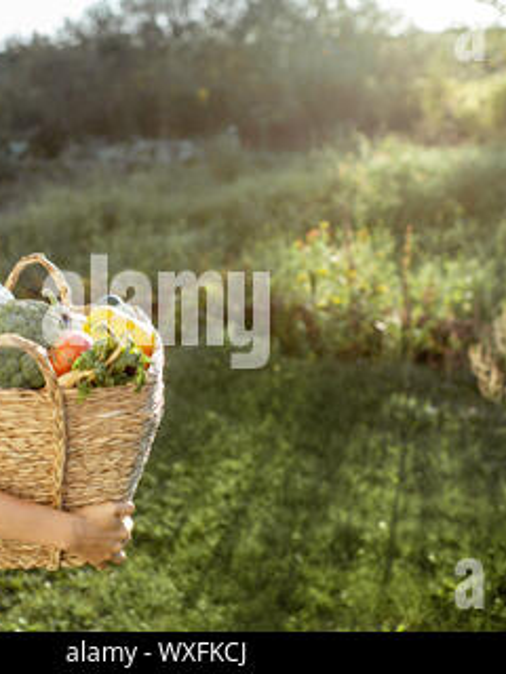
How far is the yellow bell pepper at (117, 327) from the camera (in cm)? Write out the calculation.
Edge pixels: (86, 316), (160, 340)
True size ~ 16.3 cm
Size in pixels = sqrt((160 - 86)**2 + (340 - 316)**2) = 78 px
Focal length ~ 770 px
Distance from the camera = focal length * true size / size in pixels = 770 * 16.3 / 78 = 160.9 cm
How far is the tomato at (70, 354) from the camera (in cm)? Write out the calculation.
Edge pixels: (88, 335), (55, 373)
True size ~ 9.7 cm
Size in pixels = sqrt((88 - 55)**2 + (373 - 335)**2) = 50 px
Distance from the camera = focal length * true size / size in pixels = 770 * 9.7 / 50 = 149.4 cm
